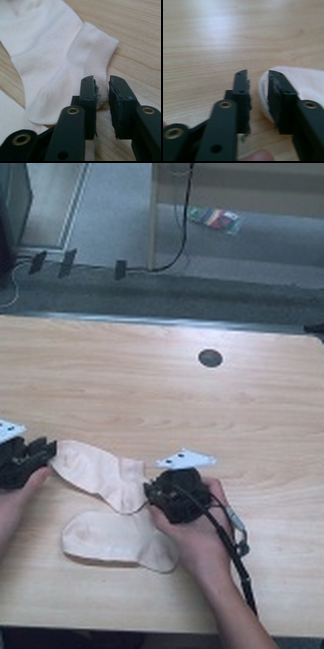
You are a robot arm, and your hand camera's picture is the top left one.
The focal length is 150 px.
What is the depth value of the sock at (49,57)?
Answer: 4.9 in
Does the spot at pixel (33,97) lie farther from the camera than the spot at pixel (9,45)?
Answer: No
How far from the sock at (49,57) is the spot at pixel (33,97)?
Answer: 1.4 in
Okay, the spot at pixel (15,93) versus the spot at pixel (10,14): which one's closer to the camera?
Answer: The spot at pixel (15,93)
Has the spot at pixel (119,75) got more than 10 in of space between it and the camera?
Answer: No
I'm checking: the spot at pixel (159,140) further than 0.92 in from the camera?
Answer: Yes
